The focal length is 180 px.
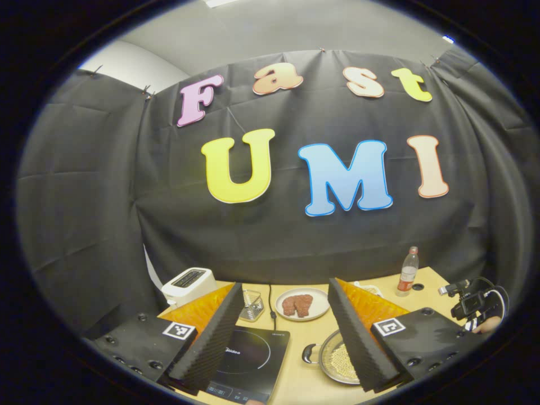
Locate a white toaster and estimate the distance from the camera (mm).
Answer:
(189,283), 573 mm

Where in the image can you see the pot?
[338, 359]

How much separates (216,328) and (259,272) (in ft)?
2.587

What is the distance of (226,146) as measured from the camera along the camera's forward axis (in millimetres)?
775

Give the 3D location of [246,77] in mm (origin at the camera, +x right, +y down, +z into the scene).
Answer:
(-143, -775, 750)

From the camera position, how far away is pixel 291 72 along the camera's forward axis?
0.694 meters

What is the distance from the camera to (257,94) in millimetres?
739

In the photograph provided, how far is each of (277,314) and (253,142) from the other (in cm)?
81.1

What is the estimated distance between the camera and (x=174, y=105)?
33.24 inches

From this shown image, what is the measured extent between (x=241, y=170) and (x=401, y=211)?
0.739m

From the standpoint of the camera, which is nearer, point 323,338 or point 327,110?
point 323,338

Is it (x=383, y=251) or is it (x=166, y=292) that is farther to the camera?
(x=383, y=251)

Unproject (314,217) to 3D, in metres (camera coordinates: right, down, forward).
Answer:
(0.181, 0.068, 0.709)

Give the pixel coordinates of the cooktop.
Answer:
(252,359)

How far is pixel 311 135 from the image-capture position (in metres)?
0.701

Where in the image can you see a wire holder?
[253,303]

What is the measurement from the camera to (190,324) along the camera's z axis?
0.248 ft

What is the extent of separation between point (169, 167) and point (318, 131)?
0.774 metres

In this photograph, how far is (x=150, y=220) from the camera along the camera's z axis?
35.17 inches

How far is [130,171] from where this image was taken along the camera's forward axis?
2.692 feet

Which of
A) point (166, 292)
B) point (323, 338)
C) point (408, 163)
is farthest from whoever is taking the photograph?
point (408, 163)
